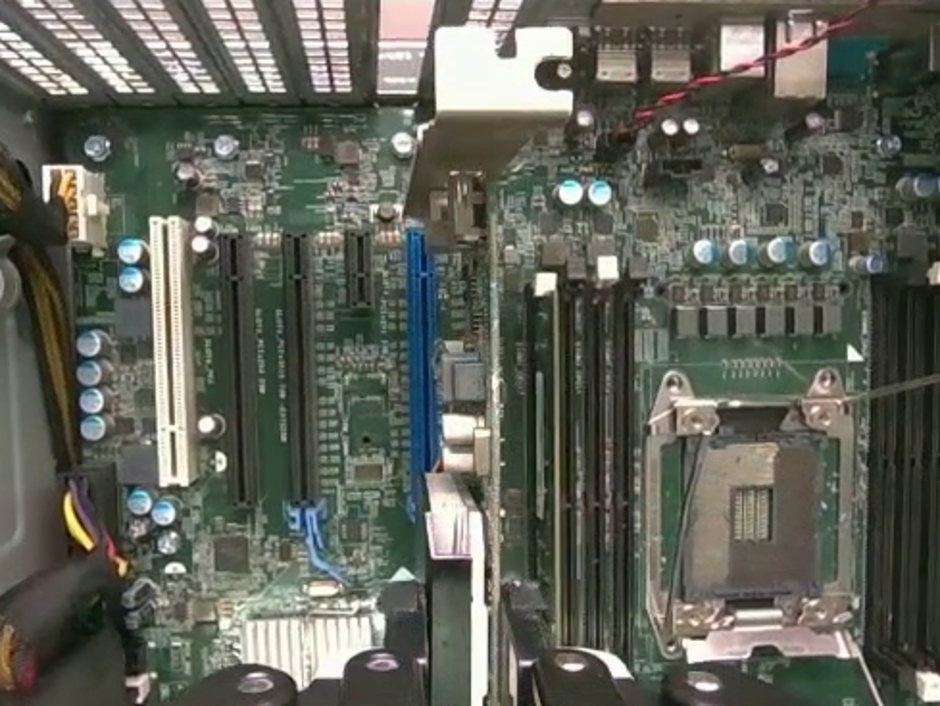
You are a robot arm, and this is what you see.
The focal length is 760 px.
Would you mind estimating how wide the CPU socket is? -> Probably around 0.076 metres.
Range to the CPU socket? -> Depth: 0.267 metres.
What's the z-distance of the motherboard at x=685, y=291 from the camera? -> 0.261 metres, roughly.
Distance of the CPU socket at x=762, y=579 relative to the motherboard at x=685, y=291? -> My estimate is 0.106 metres.
